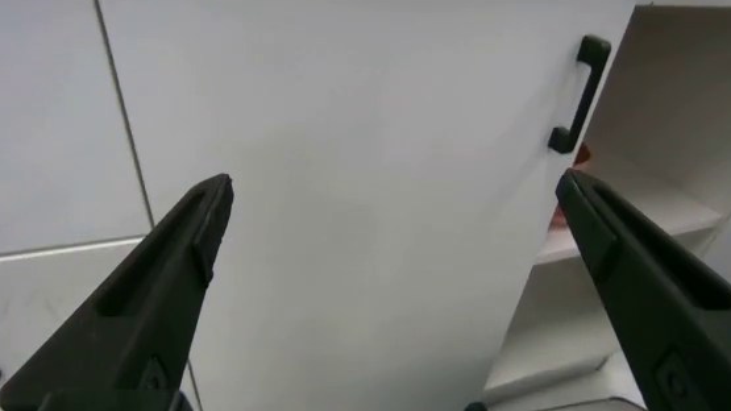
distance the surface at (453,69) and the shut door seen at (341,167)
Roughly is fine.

11 cm.

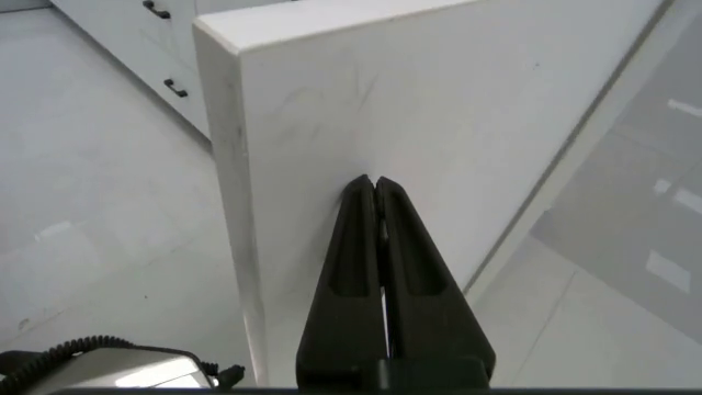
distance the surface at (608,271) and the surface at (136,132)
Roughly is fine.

148 cm.

